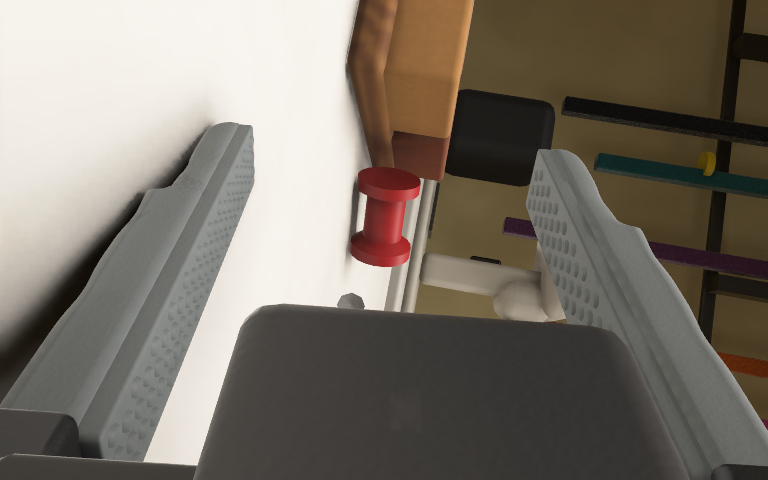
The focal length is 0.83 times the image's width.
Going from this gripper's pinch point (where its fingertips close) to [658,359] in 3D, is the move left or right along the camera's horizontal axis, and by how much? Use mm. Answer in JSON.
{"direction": "right", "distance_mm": 39}

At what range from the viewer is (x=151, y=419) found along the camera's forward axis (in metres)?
0.10

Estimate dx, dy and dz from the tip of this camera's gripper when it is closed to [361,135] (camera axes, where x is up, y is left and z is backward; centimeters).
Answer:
(5.0, 1.8, -26.0)

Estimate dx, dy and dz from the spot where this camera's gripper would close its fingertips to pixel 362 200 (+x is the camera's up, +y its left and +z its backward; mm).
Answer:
(11, 19, -326)

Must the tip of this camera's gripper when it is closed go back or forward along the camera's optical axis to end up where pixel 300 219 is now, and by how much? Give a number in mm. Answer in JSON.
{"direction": "forward", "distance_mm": 117}

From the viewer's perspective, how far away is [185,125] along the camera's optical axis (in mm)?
146

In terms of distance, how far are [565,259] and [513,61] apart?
9.154ft

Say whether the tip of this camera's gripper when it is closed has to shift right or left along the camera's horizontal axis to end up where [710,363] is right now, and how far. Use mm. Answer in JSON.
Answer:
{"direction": "right", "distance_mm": 47}

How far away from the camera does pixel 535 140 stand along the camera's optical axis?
1980 mm

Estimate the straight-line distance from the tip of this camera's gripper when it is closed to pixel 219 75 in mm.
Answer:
50

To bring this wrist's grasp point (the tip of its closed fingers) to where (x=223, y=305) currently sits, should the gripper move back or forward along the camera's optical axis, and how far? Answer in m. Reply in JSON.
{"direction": "forward", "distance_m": 0.029}

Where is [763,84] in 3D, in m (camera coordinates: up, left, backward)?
(0.654, -1.597, -2.692)

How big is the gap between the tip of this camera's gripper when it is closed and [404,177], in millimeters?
279

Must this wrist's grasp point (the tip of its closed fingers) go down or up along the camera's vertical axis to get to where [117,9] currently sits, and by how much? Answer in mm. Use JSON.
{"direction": "up", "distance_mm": 20}

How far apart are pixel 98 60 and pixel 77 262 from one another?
35mm

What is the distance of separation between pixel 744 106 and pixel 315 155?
289.0cm

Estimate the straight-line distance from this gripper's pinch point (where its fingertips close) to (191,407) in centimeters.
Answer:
9.0

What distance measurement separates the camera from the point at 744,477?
0.256 ft

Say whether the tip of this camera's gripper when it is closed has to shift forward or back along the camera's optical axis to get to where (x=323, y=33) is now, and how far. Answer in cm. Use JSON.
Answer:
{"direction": "forward", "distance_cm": 9.8}

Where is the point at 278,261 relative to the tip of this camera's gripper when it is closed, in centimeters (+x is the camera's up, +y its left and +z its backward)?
(-2.8, 4.5, -9.0)
